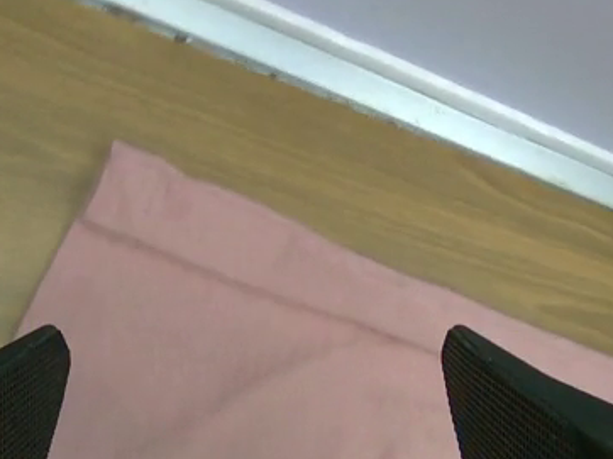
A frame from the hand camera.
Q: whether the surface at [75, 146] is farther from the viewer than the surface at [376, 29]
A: No.
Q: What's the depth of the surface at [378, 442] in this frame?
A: 12.5 inches.
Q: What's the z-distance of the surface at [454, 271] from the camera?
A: 13.8 inches.
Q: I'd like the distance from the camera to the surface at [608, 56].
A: 12.6 inches.
